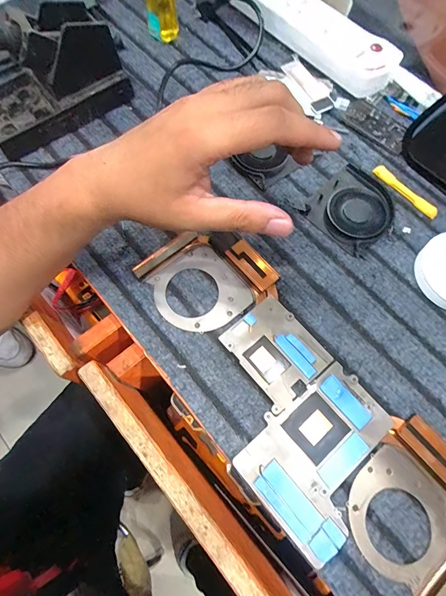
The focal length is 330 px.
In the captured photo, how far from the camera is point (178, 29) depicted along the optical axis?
435mm

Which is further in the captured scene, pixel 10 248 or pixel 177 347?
pixel 177 347

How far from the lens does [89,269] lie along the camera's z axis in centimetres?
31.6

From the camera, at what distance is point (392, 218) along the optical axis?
33.8 centimetres

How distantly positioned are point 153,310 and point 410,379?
238 mm

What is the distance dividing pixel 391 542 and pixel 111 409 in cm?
24.2

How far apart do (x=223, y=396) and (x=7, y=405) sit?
1.04 m

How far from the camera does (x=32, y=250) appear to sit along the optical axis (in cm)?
24.1

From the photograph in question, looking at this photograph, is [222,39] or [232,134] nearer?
[232,134]

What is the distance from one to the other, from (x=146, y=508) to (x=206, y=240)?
0.88m

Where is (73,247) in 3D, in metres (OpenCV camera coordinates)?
(-0.113, -0.037, 0.247)

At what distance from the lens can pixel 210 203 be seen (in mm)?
206

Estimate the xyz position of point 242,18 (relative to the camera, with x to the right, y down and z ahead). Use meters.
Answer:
(0.025, -0.358, 0.437)

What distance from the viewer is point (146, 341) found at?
0.29 m

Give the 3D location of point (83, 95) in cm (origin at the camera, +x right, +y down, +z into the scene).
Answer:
(-15.2, -21.9, 36.2)

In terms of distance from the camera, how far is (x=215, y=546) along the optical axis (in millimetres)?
242

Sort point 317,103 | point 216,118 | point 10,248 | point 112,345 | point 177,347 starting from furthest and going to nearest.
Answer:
1. point 317,103
2. point 112,345
3. point 177,347
4. point 10,248
5. point 216,118

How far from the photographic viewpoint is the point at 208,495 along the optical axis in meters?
0.35

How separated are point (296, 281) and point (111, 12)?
0.46 meters

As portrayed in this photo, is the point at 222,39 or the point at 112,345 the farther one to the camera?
the point at 222,39

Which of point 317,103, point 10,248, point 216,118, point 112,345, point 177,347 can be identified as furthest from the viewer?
point 317,103

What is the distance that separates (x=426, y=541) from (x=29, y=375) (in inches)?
43.26

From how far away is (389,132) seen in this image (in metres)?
0.39
